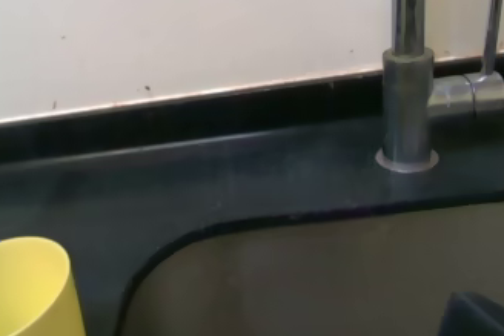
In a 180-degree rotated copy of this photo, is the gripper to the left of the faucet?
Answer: no
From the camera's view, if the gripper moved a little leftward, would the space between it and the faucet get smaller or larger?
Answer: larger
